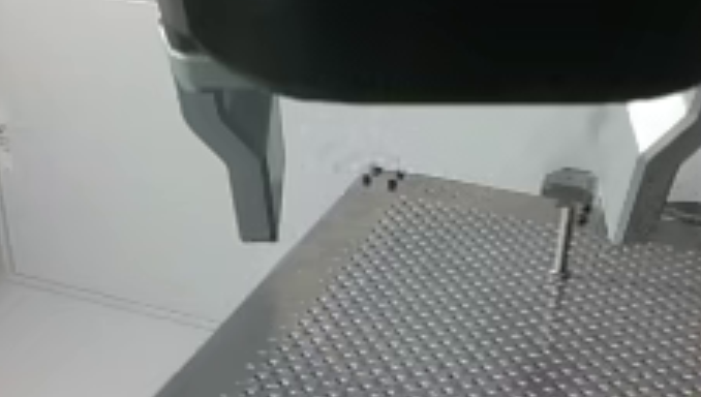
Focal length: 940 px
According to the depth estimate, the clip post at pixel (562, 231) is 2.8 ft from the camera.
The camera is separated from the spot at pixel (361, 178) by 3.5 ft.
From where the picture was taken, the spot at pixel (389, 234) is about 3.1 ft away.
